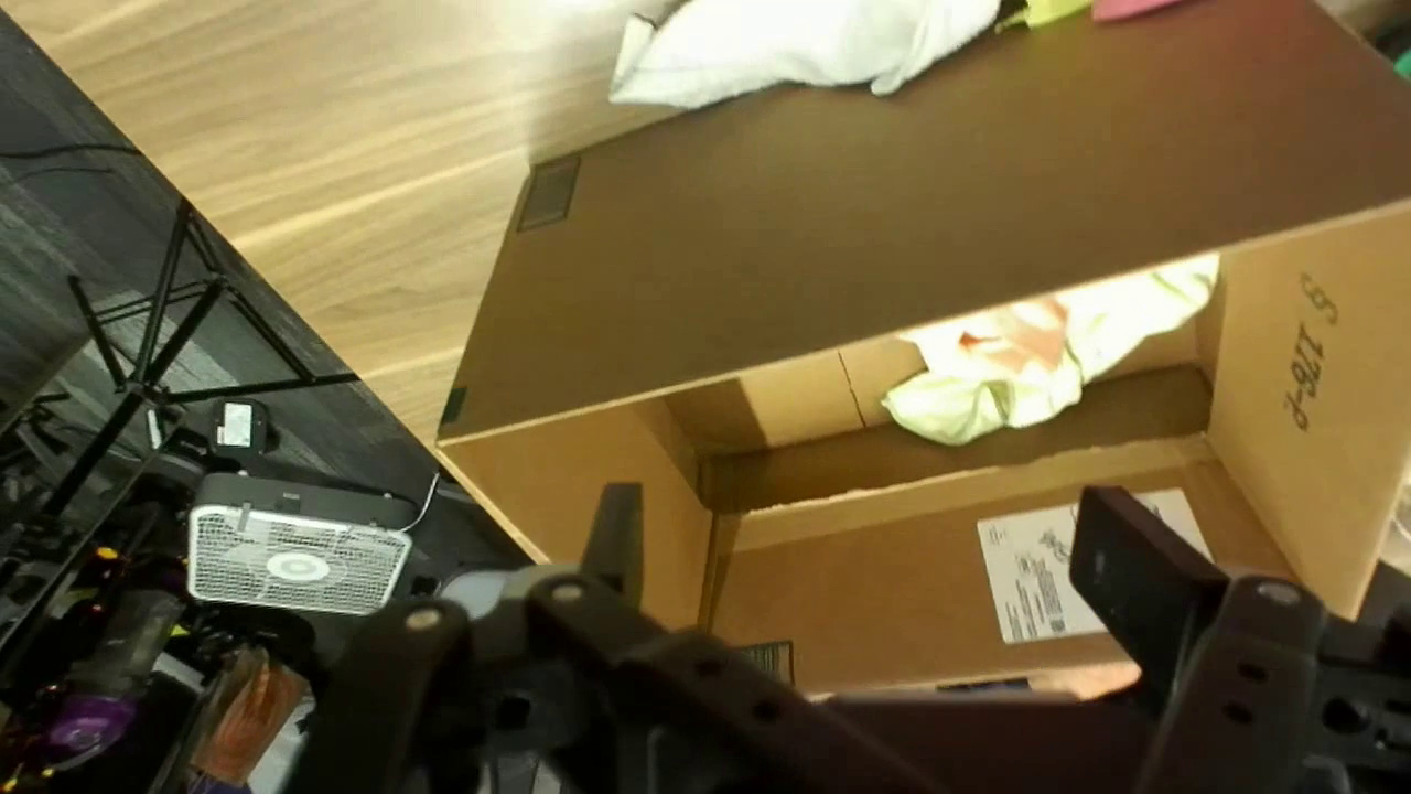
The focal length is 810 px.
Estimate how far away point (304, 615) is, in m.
2.636
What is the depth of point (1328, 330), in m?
0.429
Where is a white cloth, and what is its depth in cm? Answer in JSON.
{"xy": [732, 45], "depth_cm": 49.9}
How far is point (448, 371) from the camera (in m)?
0.776
